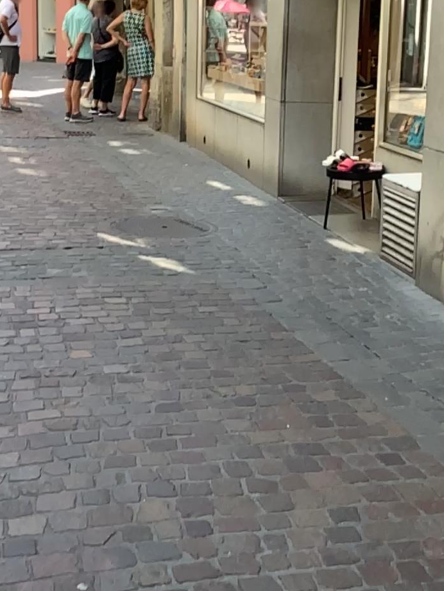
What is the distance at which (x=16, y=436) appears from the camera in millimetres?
3528

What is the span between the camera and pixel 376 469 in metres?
3.36

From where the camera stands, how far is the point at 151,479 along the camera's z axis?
127 inches

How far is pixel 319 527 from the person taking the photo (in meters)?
2.96

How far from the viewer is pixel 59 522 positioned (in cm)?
296

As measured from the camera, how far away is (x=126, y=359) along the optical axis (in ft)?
14.2
